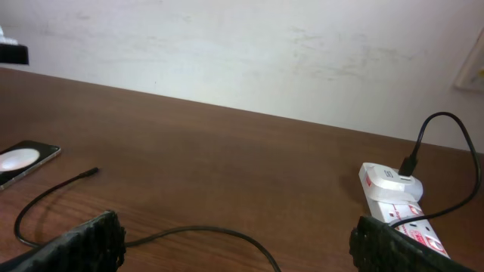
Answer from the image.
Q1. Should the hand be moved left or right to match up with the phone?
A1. left

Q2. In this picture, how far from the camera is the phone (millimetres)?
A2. 376

